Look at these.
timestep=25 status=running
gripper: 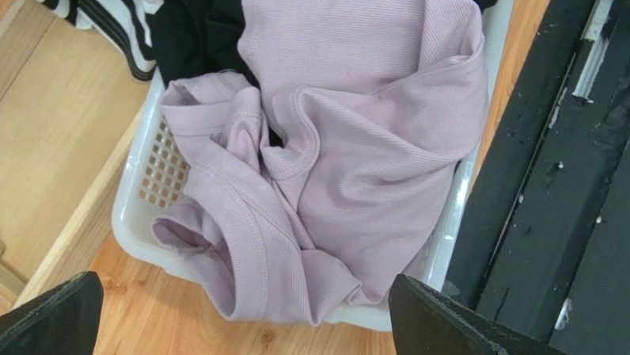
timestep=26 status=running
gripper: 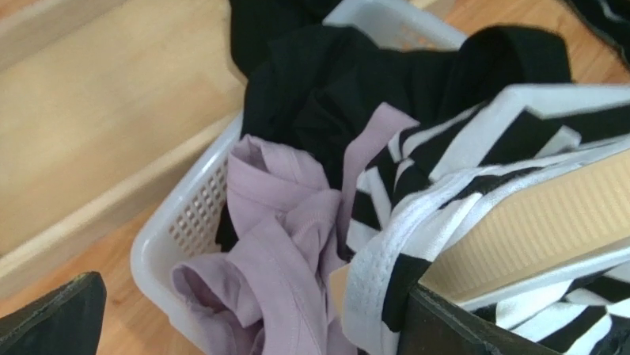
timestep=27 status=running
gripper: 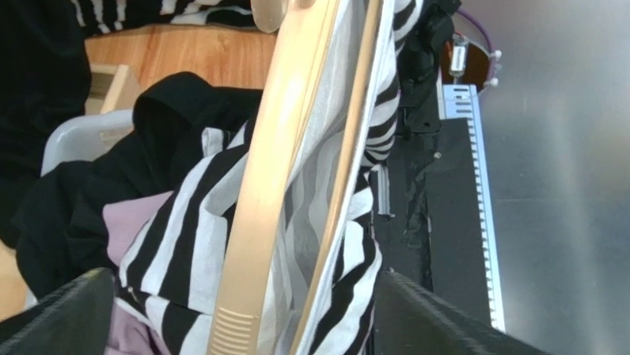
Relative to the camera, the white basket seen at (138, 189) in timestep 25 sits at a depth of 0.42 m.
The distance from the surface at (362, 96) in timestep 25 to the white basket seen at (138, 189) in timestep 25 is 0.20 m.
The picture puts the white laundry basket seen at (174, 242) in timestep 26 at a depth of 0.42 m.
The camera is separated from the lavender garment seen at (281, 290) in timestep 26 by 0.33 m.
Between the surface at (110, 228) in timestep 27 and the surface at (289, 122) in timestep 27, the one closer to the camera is the surface at (289, 122) in timestep 27.
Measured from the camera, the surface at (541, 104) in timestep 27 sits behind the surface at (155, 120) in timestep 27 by 0.22 m.
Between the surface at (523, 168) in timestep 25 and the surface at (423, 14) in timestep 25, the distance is 0.21 m.
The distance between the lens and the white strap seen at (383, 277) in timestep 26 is 0.15 m.
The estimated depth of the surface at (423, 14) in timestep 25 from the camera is 0.35 m.
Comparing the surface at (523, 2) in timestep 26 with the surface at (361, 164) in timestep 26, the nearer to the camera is the surface at (361, 164) in timestep 26.
